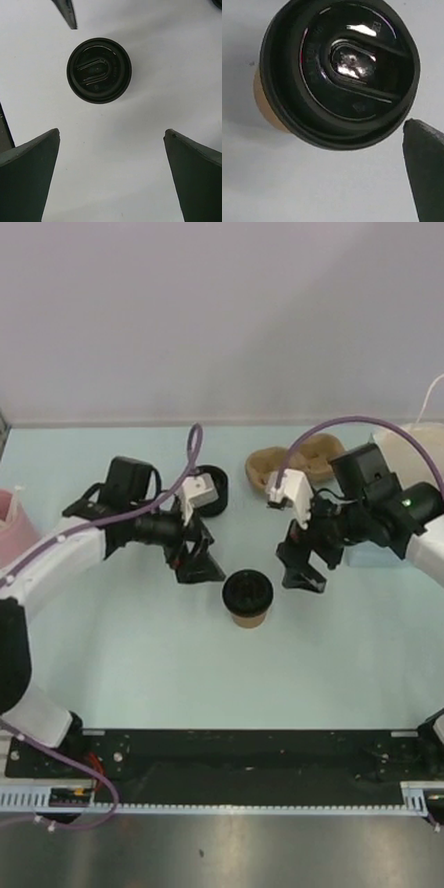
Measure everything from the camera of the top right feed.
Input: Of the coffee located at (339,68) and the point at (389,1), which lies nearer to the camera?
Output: the coffee located at (339,68)
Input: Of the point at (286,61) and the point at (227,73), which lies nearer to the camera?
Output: the point at (286,61)
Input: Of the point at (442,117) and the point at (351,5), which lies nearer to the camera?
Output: the point at (351,5)
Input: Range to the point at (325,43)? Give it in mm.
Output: 203 millimeters
